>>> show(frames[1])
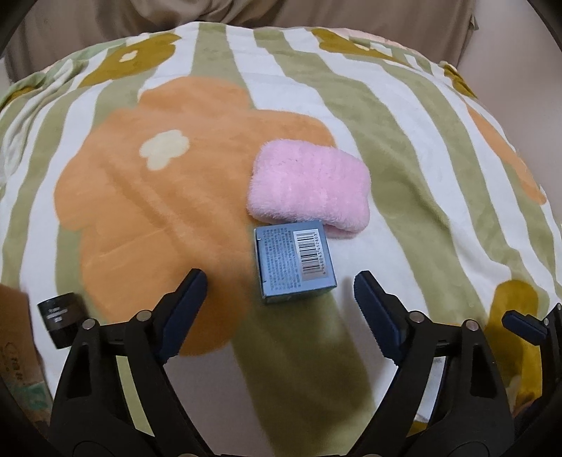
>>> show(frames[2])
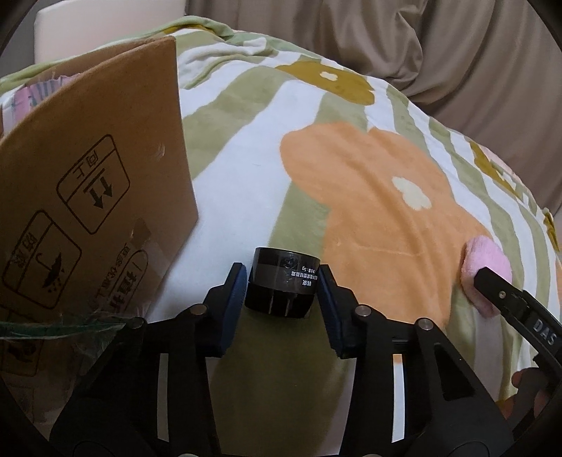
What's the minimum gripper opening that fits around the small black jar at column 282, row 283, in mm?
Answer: 34 millimeters.
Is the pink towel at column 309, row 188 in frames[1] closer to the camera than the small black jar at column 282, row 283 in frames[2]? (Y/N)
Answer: N.
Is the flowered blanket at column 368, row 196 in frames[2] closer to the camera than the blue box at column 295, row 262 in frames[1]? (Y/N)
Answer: N.
